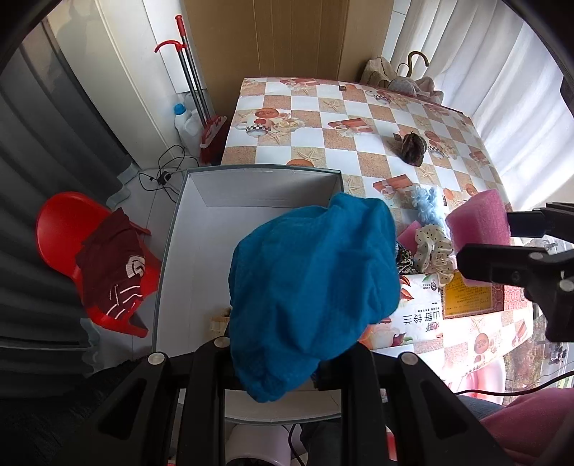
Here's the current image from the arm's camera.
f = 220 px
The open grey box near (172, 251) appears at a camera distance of 23.7 cm.
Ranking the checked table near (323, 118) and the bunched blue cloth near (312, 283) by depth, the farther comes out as the checked table.
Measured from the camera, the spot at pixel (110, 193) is 88.7 cm away.
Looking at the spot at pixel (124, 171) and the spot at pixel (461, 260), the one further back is the spot at pixel (124, 171).
